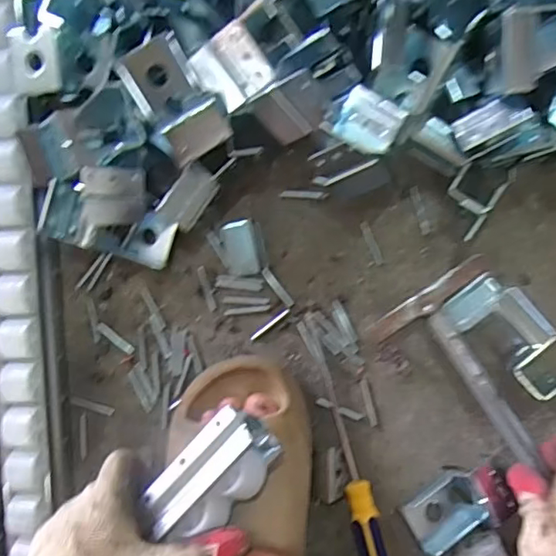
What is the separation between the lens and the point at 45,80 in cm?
43.6

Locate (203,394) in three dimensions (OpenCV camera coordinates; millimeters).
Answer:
(-59, 92, 442)

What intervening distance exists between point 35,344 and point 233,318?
15.9 centimetres

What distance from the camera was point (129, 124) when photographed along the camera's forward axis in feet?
1.393

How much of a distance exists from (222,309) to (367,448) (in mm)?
167

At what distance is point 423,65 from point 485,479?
0.312 meters

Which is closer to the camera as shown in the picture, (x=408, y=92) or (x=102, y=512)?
(x=102, y=512)

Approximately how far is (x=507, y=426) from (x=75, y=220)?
37.3cm

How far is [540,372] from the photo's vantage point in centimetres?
43.4

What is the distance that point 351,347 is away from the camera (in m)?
0.457

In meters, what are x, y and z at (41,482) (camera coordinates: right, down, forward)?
(-0.192, 0.166, 0.454)

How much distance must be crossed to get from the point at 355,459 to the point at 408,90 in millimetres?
290

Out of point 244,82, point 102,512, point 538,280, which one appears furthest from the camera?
point 538,280

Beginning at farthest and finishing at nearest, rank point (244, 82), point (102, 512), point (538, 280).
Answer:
point (538, 280), point (244, 82), point (102, 512)

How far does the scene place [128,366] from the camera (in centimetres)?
48.3

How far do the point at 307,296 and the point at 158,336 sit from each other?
132 millimetres

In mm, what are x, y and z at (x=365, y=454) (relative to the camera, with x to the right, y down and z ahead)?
(72, 145, 453)

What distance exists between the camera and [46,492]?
45.8cm

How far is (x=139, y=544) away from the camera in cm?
34.7

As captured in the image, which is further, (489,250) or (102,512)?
(489,250)

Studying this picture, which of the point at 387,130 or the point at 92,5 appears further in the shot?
the point at 92,5

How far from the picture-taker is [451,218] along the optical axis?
17.61 inches

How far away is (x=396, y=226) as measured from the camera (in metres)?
0.454
